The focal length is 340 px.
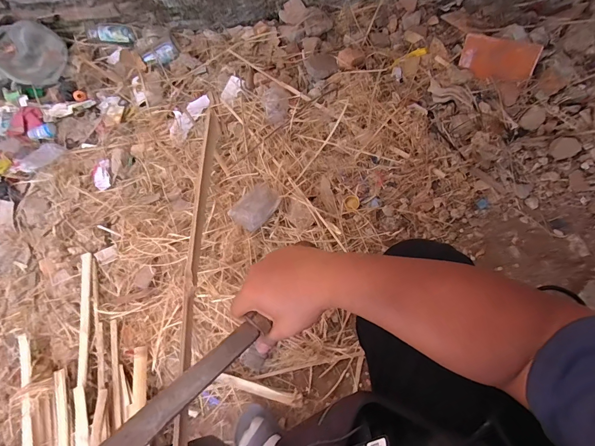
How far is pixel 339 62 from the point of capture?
1.020 meters

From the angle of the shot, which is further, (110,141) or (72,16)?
(72,16)

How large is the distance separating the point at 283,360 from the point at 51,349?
57.6 cm

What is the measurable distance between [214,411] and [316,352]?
10.68 inches

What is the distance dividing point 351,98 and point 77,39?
1.016m

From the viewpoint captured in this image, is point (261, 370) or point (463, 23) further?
point (463, 23)

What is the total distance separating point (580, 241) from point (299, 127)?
0.777 meters

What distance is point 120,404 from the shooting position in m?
0.795

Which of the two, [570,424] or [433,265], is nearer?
[570,424]

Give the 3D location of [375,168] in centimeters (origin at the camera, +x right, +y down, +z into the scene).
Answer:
(21.4, -14.6, 89.4)

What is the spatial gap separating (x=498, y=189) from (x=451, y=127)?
0.207 metres

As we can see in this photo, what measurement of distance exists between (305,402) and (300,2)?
3.929 ft

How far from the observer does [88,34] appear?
1244mm

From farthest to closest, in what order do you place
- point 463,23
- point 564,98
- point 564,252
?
point 463,23 → point 564,98 → point 564,252

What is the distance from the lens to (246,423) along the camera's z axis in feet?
2.448

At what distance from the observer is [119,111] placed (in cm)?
113.0

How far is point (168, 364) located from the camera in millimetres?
816

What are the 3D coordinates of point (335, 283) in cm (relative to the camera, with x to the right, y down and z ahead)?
(4.0, 6.1, 33.8)

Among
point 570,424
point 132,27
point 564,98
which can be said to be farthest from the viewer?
point 132,27

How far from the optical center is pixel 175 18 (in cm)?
119.5

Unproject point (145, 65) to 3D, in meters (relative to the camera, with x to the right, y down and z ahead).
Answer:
(-0.491, -0.518, 1.173)

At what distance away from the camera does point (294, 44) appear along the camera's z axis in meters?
1.107

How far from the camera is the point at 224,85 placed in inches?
42.27
